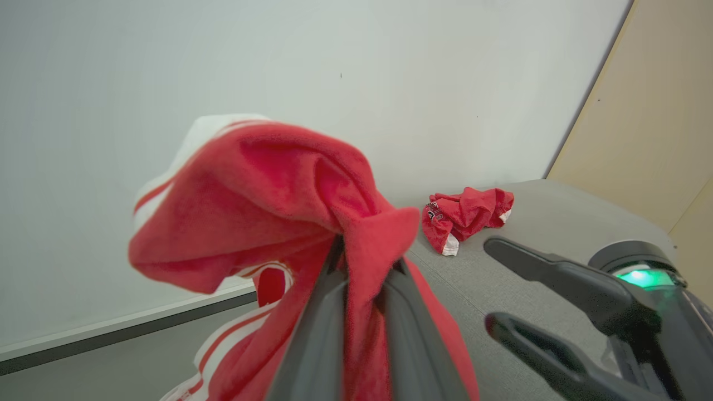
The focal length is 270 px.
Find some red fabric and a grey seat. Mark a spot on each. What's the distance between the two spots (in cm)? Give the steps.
Red fabric: pixel (457, 215), depth ≈ 52.4 cm
Grey seat: pixel (563, 221), depth ≈ 68.7 cm
Offset across the image ≈ 33.8 cm
Depth offset = 68.7 - 52.4 = 16.3 cm
Distance = √(offset across the image² + depth offset²) = √(33.8² + 16.3²) = 37.5 cm
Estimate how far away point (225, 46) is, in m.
0.449
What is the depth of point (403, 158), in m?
0.827
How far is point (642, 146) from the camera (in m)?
1.025
